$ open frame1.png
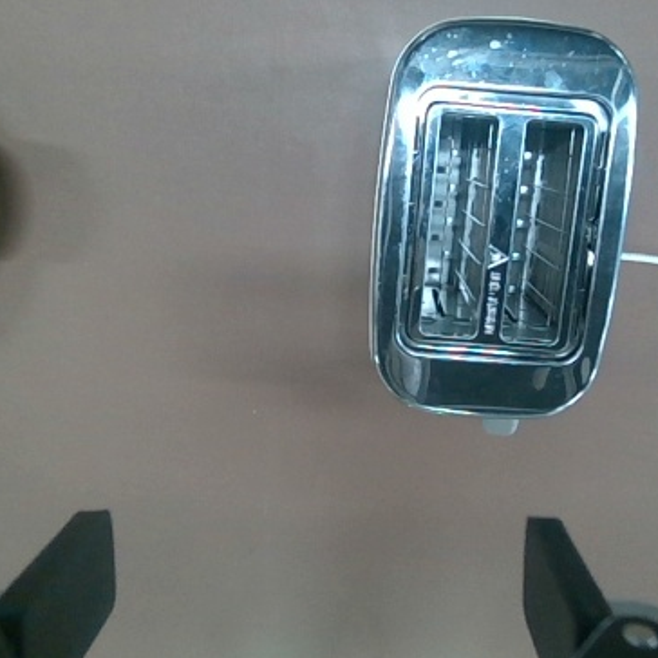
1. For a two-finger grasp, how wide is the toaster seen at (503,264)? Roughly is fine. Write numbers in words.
sixteen centimetres
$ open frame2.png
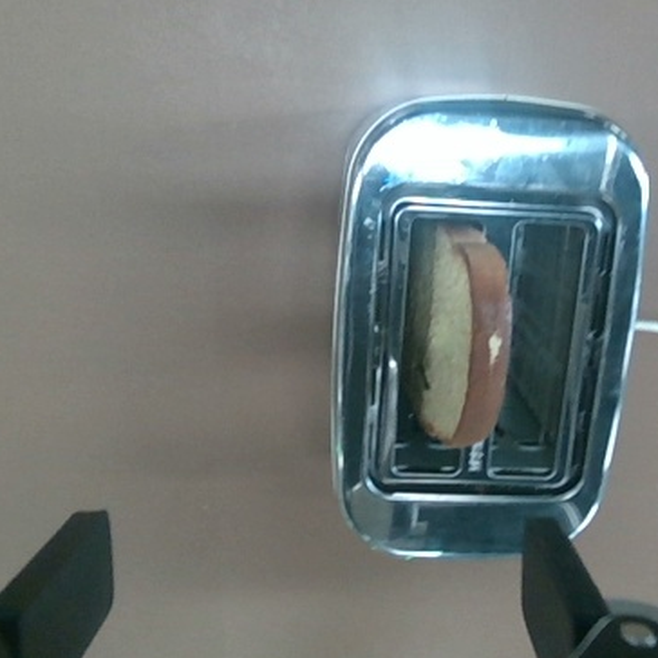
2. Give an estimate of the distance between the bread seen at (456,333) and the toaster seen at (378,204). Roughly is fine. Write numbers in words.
seven centimetres
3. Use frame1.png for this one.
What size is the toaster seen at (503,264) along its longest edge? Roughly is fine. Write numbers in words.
twenty-five centimetres
